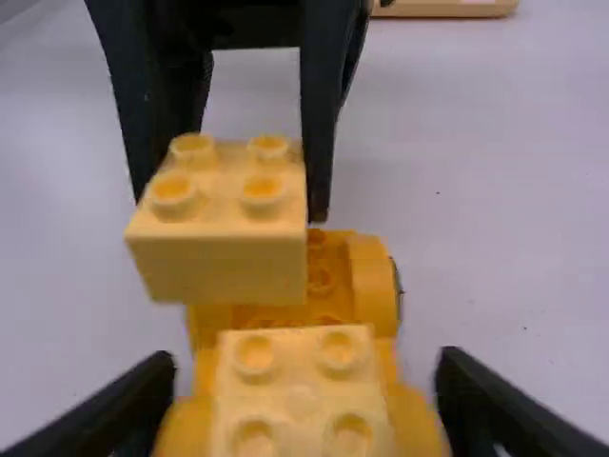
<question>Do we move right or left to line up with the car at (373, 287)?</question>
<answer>right</answer>
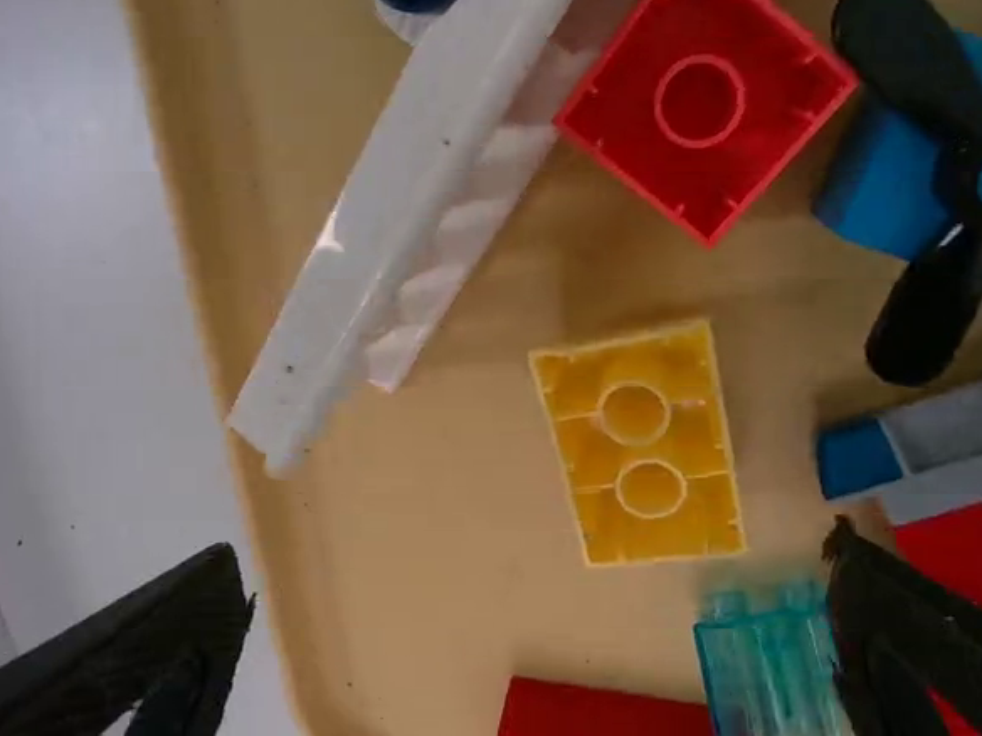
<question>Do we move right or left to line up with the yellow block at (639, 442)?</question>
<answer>right</answer>
